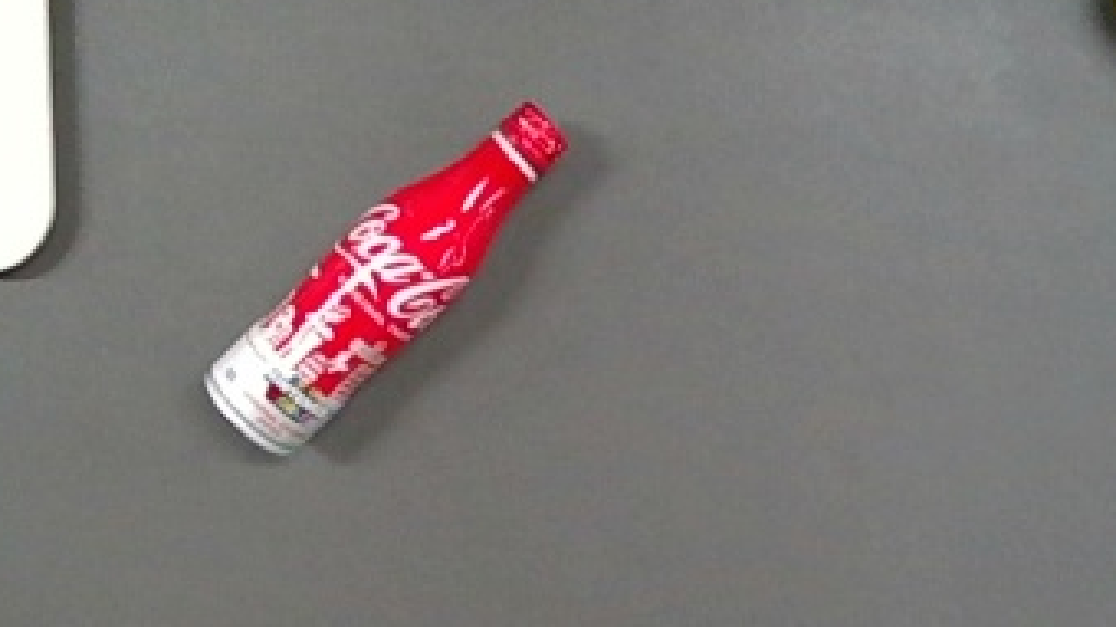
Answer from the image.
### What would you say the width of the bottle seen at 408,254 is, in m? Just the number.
0.051

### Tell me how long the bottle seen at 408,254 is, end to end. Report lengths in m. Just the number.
0.189

